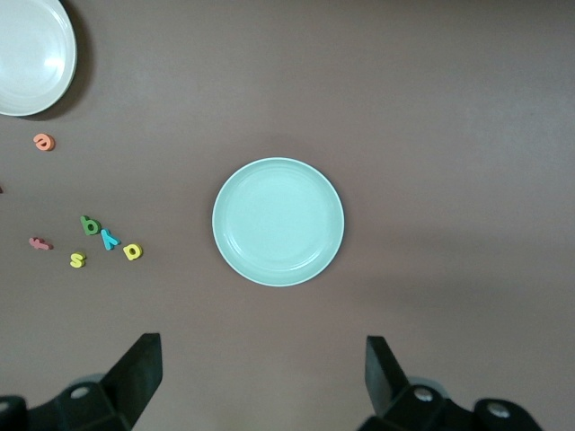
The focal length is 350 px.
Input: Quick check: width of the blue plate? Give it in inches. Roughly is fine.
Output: Approx. 8 inches.
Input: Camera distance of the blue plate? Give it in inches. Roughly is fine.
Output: Approx. 21 inches.
